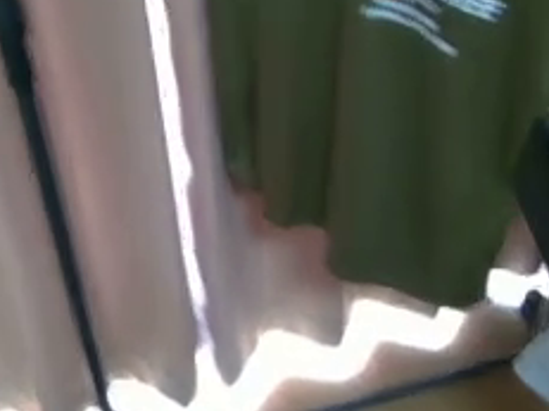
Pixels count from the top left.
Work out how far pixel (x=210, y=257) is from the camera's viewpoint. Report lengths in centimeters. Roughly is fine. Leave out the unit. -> 95
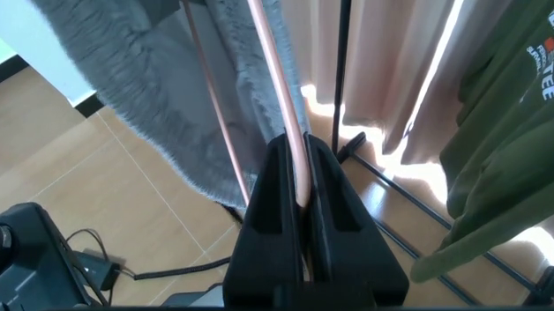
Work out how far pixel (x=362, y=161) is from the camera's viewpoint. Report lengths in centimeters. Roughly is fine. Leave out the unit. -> 108
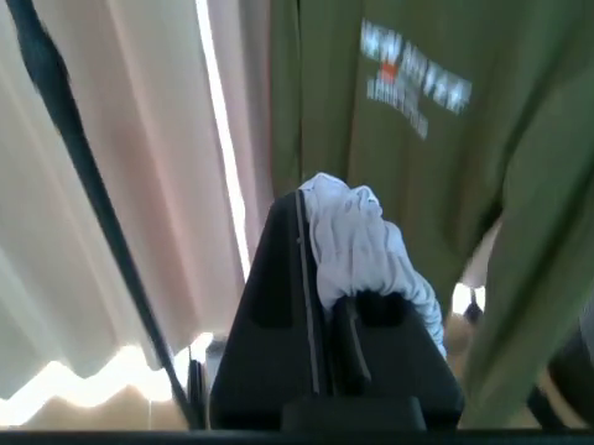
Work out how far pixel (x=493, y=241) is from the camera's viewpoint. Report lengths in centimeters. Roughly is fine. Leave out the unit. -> 41
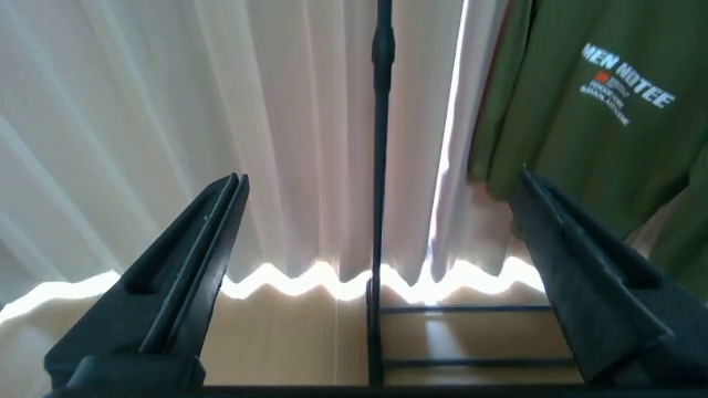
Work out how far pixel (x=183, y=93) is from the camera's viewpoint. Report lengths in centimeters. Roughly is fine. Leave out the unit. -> 68
